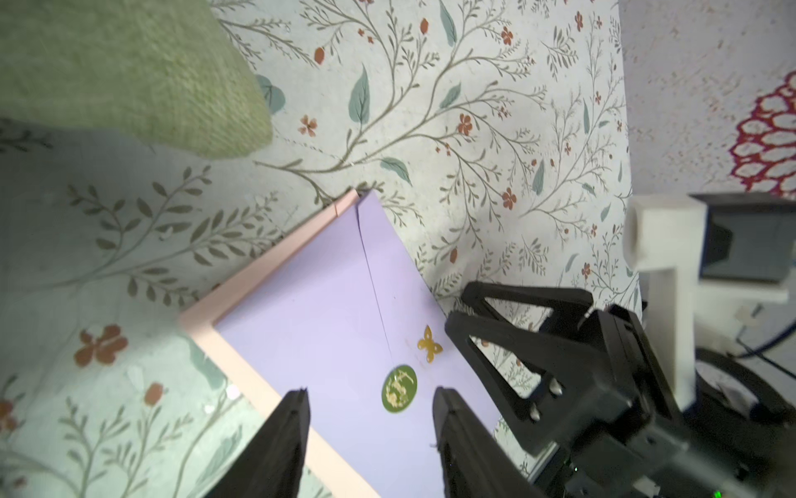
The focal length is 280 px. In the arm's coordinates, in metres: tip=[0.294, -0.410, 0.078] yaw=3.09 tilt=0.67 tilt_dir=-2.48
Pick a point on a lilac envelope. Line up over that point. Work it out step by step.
Lilac envelope: pixel (333, 322)
Going straight down, the gripper lands at: (319, 342)
Gap right in the picture ≈ 0.009 m
Gap up in the picture ≈ 0.008 m
Picture right, in the arm's axes = (cos(yaw), sin(yaw)) = (cos(3.09), sin(3.09)) = (-0.999, 0.052)
Picture up, in the arm's axes = (-sin(yaw), cos(yaw)) = (-0.052, -0.999)
Move = gap right · picture right + gap up · picture up = 0.009 · (-0.999, 0.052) + 0.008 · (-0.052, -0.999) = (-0.009, -0.008) m
Goal = tip + move = (0.294, -0.410) + (-0.009, -0.008) = (0.285, -0.418) m
Length of the move = √((-0.009)² + (-0.008)²) = 0.012 m
Lined up already (within 0.02 m)? 0.012 < 0.02, so yes
